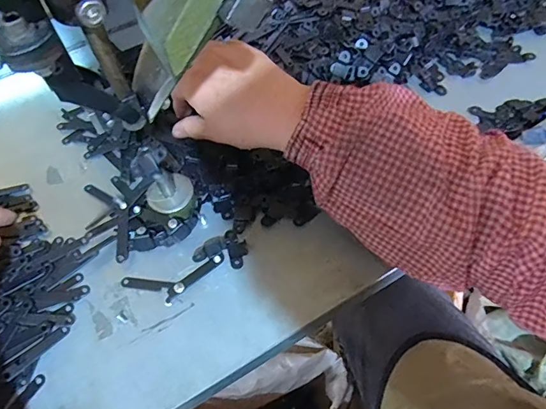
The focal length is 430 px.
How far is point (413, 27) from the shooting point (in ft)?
1.500

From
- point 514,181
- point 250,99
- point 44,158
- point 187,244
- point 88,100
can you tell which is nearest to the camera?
point 88,100

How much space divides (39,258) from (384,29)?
15.55 inches

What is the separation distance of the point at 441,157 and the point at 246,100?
140 millimetres

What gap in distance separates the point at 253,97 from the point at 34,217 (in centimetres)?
22.4

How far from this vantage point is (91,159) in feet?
1.349

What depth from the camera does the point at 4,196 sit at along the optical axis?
39.1 cm

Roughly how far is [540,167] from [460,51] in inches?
8.53

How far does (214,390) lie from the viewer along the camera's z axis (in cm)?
30.9

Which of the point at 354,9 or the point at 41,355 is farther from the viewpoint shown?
the point at 354,9

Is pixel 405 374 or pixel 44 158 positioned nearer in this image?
pixel 44 158

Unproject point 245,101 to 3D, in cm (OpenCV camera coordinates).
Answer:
(-2.0, -7.5, 31.6)

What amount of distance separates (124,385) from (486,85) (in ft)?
1.391

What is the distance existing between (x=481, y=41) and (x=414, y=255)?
0.281 metres

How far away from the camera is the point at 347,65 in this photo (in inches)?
16.23

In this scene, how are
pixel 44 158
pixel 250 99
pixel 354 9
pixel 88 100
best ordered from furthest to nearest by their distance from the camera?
pixel 354 9 → pixel 44 158 → pixel 250 99 → pixel 88 100

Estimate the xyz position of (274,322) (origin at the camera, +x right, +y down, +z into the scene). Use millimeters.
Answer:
(1, 89, 325)

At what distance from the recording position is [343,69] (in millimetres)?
413

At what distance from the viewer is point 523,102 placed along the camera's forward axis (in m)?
0.413

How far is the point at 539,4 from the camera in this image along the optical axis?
1.597 feet

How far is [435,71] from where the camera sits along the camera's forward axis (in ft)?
1.438

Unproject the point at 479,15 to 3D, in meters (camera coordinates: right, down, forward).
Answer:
(0.222, -0.204, 0.472)

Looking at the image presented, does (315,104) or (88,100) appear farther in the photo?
(315,104)
